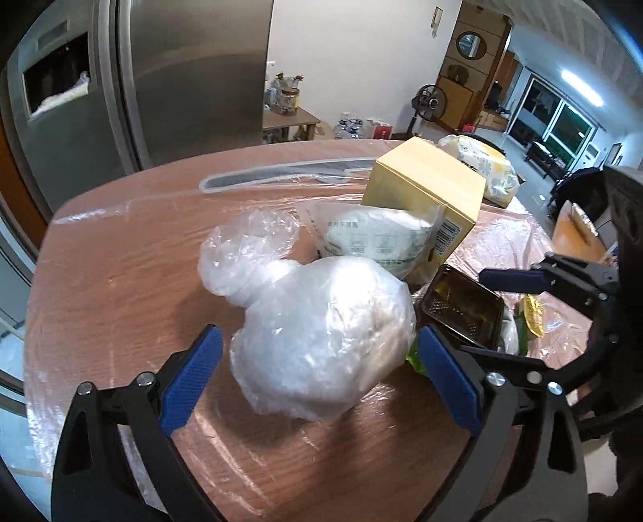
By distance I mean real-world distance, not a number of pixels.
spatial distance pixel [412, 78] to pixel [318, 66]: 1045 mm
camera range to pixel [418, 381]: 141 mm
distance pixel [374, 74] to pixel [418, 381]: 2148 mm
